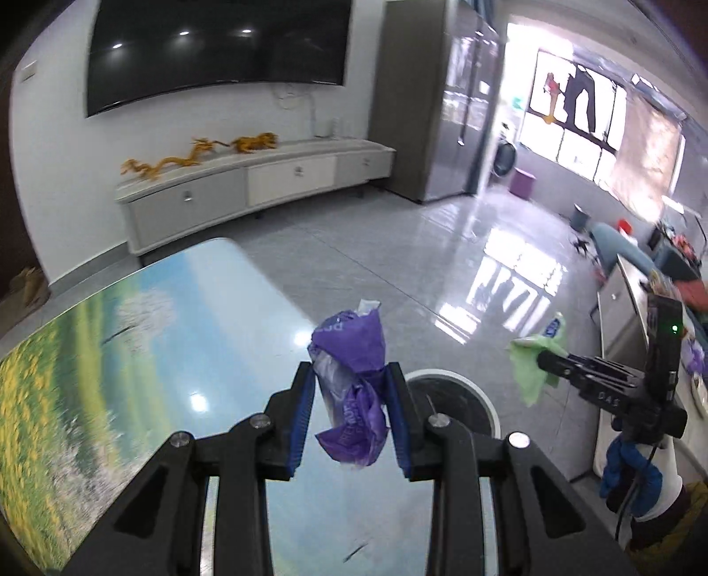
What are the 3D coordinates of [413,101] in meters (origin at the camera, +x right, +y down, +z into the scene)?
(0.448, -1.404, 1.527)

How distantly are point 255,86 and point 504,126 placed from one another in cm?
289.4

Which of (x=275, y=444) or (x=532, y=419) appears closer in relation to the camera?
(x=275, y=444)

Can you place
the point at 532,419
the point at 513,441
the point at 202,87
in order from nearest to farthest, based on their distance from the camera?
the point at 513,441 < the point at 532,419 < the point at 202,87

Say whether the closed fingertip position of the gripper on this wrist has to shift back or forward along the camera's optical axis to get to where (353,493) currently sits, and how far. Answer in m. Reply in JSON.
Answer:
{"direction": "forward", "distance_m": 0.051}

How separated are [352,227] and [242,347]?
4.364 ft

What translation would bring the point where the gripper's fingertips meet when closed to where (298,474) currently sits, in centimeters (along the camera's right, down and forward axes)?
(-4.4, 11.1, 5.9)

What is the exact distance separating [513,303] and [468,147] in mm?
1585

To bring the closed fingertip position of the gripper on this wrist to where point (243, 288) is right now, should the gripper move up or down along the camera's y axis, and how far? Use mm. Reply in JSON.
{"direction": "up", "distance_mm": 48}

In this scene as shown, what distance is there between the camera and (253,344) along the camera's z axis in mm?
285

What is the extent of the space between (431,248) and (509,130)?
2715 mm

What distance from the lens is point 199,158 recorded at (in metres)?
1.077

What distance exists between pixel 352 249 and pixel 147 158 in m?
1.179

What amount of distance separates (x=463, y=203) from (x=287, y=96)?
1714 millimetres

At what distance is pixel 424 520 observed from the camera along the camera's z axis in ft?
0.536

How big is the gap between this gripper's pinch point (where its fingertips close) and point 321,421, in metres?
0.130

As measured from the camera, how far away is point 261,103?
47.49 inches

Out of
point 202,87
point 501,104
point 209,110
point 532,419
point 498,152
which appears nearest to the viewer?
point 532,419

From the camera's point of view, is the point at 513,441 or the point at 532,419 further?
the point at 532,419

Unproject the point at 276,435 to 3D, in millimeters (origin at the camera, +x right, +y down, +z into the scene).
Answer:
(-22, 41, 72)

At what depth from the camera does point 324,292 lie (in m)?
1.079

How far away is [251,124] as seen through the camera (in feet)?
4.095

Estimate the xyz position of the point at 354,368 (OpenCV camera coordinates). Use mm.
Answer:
(2, 28, 106)

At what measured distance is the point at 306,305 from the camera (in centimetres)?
100.9

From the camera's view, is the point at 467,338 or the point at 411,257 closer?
the point at 467,338

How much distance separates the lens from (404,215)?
1761 millimetres

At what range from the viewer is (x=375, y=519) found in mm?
164
